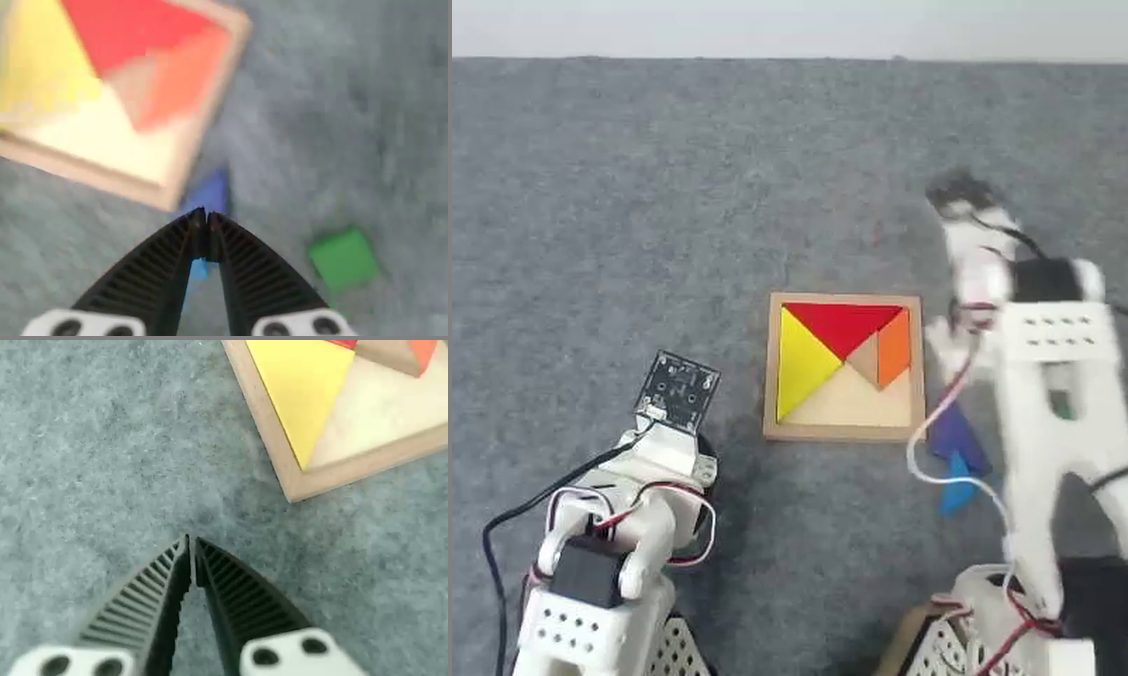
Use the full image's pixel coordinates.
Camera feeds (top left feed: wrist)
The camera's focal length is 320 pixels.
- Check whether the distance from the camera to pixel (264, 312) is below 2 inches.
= No
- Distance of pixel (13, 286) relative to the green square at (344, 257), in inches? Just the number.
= 8.6
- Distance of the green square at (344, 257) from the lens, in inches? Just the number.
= 8.0
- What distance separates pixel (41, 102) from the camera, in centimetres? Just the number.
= 17.4
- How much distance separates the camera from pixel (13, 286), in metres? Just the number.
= 0.212
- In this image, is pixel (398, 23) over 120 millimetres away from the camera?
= Yes
